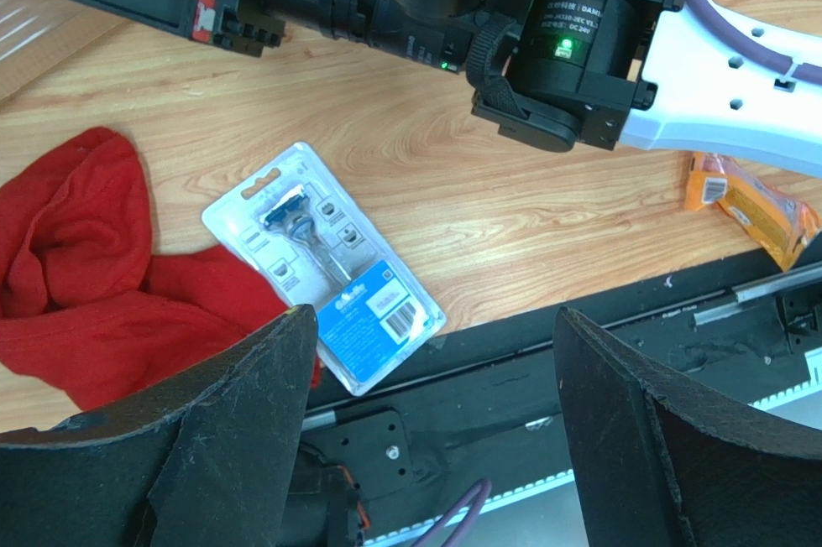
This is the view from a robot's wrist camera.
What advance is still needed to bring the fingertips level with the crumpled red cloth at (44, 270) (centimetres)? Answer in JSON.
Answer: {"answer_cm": 14.1}
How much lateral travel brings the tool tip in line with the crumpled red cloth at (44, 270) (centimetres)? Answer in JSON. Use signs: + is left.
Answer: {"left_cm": 26.8}
